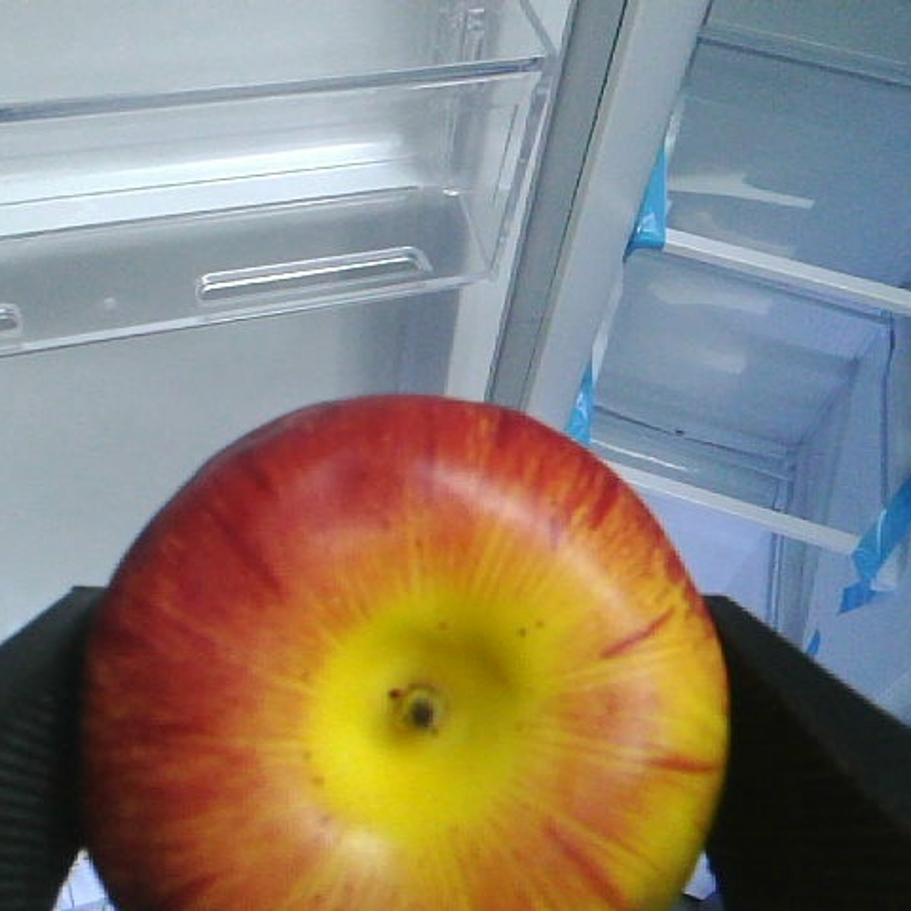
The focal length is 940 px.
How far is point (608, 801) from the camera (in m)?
0.089
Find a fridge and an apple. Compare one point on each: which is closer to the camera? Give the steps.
Fridge: at (773, 160), depth ≈ 89.5 cm
Apple: at (405, 669), depth ≈ 9.3 cm
Comparison: 9.3 < 89.5
Answer: apple
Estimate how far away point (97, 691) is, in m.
0.095
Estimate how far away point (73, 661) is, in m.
0.099
